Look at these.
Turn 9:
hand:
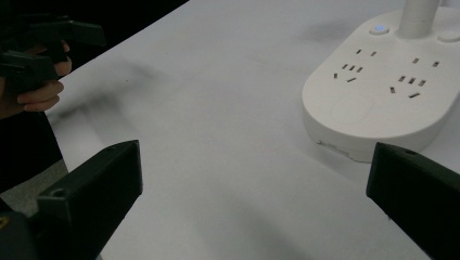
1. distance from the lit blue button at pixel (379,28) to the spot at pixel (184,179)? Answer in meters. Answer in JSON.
{"estimate_m": 0.229}
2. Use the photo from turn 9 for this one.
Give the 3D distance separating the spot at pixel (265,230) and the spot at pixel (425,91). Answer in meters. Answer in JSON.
{"estimate_m": 0.147}
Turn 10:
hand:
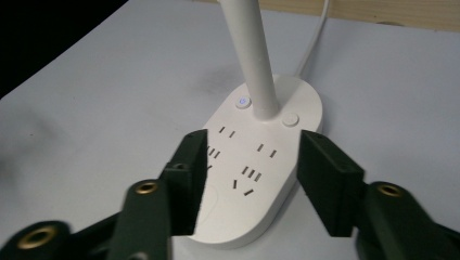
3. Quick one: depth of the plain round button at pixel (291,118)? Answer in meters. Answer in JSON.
{"estimate_m": 0.208}
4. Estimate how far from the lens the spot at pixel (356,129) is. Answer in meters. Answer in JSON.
{"estimate_m": 0.220}
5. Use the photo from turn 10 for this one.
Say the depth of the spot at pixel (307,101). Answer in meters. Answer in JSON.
{"estimate_m": 0.217}
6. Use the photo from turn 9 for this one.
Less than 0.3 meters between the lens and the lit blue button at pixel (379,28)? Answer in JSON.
{"estimate": true}
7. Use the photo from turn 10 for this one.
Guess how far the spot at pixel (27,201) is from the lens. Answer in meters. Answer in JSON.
{"estimate_m": 0.293}
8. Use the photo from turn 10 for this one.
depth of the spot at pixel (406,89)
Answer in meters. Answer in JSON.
{"estimate_m": 0.227}
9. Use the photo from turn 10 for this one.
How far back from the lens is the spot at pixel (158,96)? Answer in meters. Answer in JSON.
{"estimate_m": 0.331}
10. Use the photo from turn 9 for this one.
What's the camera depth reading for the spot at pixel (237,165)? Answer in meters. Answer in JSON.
{"estimate_m": 0.208}
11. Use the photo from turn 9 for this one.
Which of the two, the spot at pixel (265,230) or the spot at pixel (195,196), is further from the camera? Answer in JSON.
{"estimate": "spot at pixel (195,196)"}
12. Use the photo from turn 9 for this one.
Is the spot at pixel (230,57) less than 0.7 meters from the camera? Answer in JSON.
{"estimate": true}
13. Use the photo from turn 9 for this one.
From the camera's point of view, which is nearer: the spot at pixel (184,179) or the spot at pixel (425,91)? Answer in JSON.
{"estimate": "spot at pixel (425,91)"}
